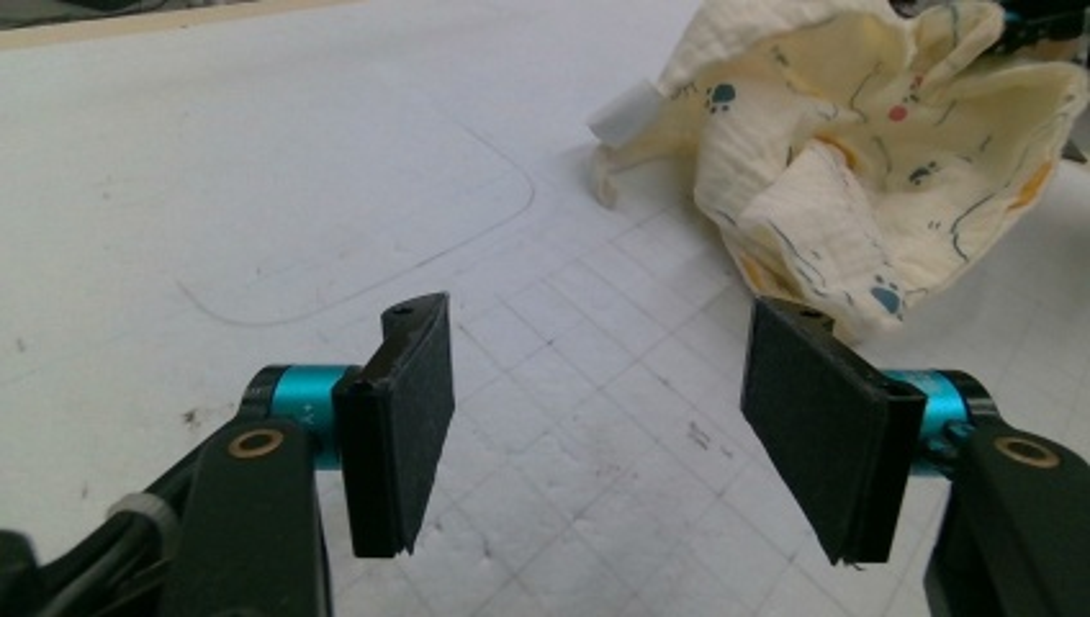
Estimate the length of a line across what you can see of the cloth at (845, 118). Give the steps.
Real size ≈ 15.1 cm
Opposite edges: (685, 32), (1022, 214)
Size in the image = √((1022 − 685)² + (214 − 32)²) = 383 px
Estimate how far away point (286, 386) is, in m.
0.078
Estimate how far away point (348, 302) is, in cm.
19.1
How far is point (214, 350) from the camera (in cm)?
17.0
